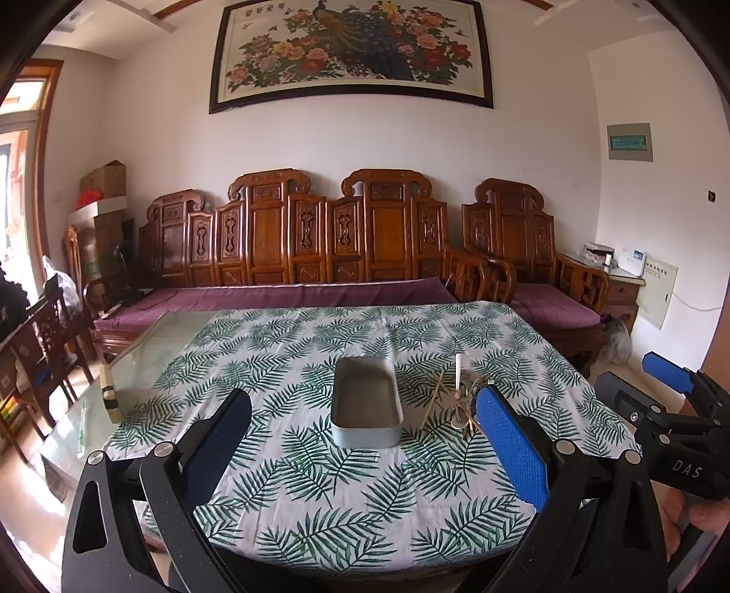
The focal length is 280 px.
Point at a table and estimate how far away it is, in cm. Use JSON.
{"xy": [137, 365], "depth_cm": 60.8}
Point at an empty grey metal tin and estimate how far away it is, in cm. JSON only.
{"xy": [367, 404], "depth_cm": 53.9}
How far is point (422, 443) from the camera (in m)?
0.44
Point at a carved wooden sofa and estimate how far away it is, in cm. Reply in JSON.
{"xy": [320, 247], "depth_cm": 155.9}
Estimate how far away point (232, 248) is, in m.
1.55
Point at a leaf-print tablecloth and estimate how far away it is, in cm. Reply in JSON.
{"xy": [320, 484], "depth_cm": 36.8}
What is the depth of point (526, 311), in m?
1.13
